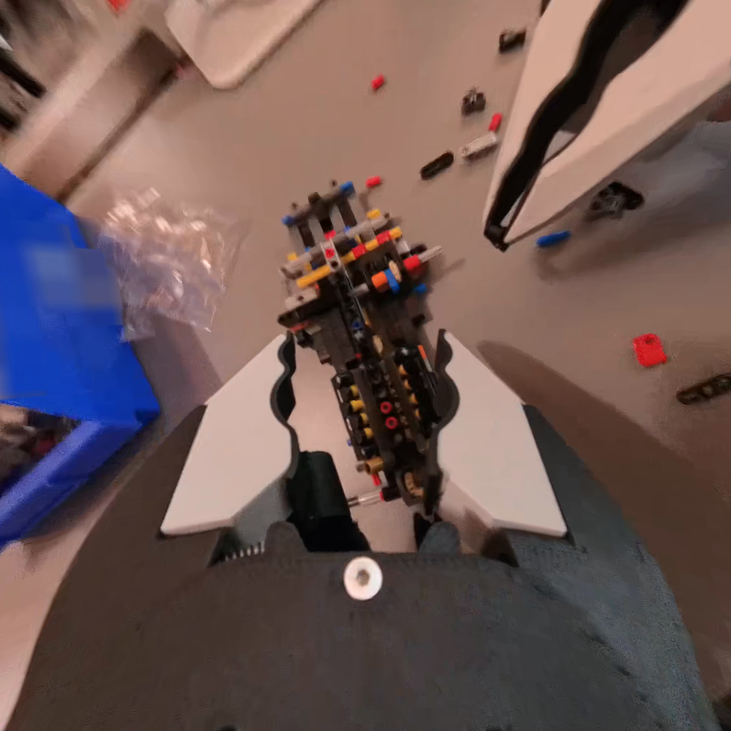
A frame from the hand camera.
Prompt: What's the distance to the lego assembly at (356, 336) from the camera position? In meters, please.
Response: 0.162 meters

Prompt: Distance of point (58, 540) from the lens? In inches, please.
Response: 10.0 inches

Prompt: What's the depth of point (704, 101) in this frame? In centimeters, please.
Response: 8.0 centimeters

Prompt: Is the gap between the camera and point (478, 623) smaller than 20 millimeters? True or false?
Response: false

